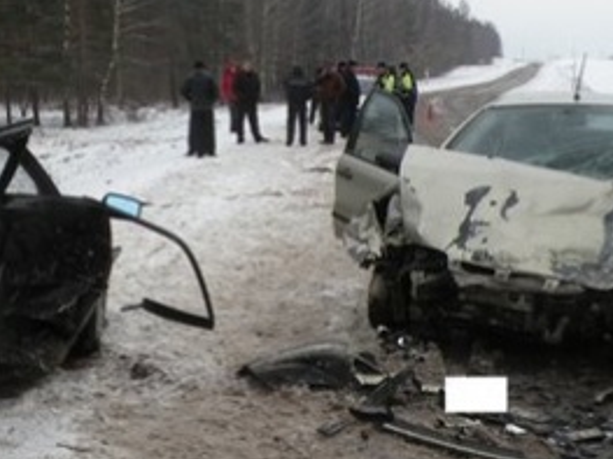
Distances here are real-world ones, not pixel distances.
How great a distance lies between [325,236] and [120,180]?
216 inches

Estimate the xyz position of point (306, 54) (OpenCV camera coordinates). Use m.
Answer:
(-0.06, -12.34, 71.27)

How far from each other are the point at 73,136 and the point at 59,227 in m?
29.8

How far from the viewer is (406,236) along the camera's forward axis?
5.90 m

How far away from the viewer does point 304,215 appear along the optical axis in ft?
37.3

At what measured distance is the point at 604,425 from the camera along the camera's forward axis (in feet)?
16.8

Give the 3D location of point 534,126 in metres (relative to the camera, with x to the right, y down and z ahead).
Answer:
(1.54, -0.70, 7.09)

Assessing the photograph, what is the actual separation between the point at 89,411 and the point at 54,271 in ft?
2.34

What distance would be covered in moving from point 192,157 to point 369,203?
36.9 feet

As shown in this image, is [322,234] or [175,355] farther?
[322,234]

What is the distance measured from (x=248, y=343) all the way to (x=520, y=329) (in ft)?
5.51

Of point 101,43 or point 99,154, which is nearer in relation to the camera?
point 99,154

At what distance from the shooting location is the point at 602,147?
22.2 ft

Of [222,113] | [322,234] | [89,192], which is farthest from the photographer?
[222,113]

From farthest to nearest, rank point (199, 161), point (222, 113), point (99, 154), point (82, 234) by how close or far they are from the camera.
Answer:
point (222, 113)
point (99, 154)
point (199, 161)
point (82, 234)

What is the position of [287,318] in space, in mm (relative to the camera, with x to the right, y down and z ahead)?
(-134, 614, 6983)

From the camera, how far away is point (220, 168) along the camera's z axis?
15.5 metres

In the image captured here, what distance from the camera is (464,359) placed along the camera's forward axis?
600cm

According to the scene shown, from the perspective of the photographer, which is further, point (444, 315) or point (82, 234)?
point (444, 315)

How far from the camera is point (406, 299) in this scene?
6.19 metres

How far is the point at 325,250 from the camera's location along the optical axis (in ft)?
31.2

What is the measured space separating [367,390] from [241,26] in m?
55.6

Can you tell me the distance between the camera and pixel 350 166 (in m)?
7.60
